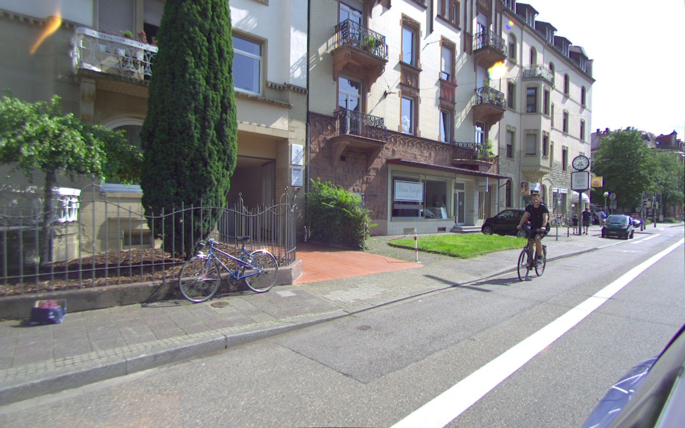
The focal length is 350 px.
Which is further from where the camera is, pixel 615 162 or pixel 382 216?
pixel 615 162

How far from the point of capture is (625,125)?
49.6 metres

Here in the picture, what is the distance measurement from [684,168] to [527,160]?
59054 mm

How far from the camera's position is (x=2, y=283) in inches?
191

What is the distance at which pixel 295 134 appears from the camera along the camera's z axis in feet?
44.8

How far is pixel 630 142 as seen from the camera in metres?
48.5

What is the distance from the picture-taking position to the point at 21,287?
15.5 ft

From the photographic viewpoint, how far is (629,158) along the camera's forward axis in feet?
161

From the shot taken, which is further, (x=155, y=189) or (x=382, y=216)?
(x=382, y=216)

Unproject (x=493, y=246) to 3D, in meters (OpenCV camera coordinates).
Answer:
(5.48, 1.25, 12.44)

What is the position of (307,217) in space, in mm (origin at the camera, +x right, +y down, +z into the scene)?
(-1237, 294, 14106)

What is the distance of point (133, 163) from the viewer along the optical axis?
22.7ft

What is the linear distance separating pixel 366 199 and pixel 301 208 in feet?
12.6

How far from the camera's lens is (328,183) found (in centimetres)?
1504

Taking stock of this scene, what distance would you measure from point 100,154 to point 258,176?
11.2 meters

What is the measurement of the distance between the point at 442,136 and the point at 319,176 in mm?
9934

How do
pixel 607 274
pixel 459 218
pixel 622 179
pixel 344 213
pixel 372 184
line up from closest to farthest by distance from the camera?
1. pixel 607 274
2. pixel 344 213
3. pixel 372 184
4. pixel 459 218
5. pixel 622 179

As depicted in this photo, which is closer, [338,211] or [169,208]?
[169,208]

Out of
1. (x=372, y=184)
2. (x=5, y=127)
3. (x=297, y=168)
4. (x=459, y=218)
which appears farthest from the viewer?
(x=459, y=218)

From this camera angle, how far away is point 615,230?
77.6ft

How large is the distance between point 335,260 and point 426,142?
1205 centimetres

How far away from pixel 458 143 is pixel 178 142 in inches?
718

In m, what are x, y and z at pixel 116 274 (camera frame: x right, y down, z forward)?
(-3.41, 0.96, 5.46)
